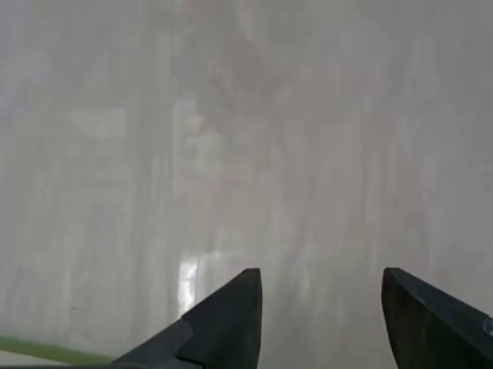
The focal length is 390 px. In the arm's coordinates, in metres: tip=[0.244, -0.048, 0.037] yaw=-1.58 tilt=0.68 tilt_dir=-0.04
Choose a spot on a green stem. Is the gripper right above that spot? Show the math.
Green stem: pixel (7, 346)
Where the gripper would land: (309, 306)
Offset right in the picture ≈ -0.115 m
Offset up in the picture ≈ -0.015 m
Picture right, in the arm's axes = (cos(yaw), sin(yaw)) = (cos(-1.58), sin(-1.58)) = (-0.009, -1.000)
Picture up, in the arm's axes = (-sin(yaw), cos(yaw)) = (1.000, -0.009)
Move = offset right · picture right + offset up · picture up = -0.115 · (-0.009, -1.000) + (-0.015) · (1.000, -0.009) = (-0.014, 0.115) m
Goal = tip + move = (0.244, -0.048) + (-0.014, 0.115) = (0.230, 0.067) m
Distance to move = √((-0.014)² + 0.115²) = 0.116 m
Lined up (within 0.02 m)? 0.116 ≥ 0.02, so no
